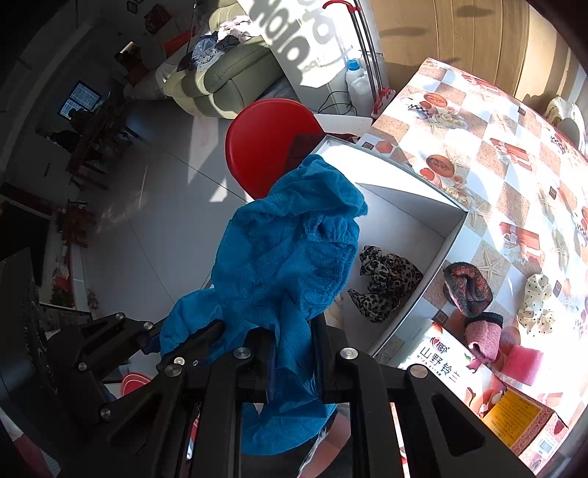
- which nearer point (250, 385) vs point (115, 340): point (250, 385)
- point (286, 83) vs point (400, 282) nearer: point (400, 282)
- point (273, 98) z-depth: 52.8 centimetres
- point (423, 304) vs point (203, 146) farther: point (203, 146)
